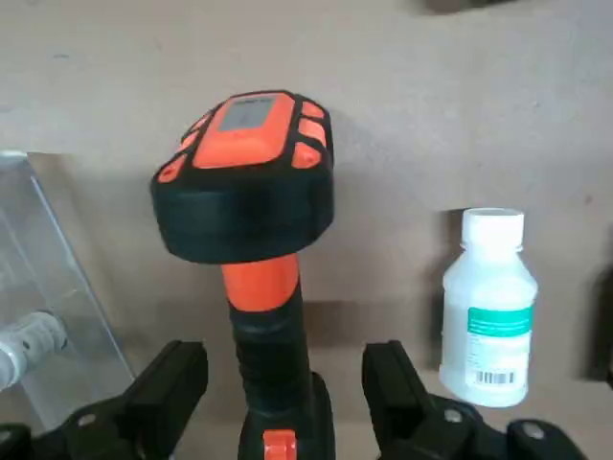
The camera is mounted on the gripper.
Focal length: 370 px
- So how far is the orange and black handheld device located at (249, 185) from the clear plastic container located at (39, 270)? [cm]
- 18.9 cm
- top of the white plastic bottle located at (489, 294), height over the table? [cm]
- 4.5 cm
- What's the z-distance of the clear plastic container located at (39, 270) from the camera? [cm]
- 23.0 cm
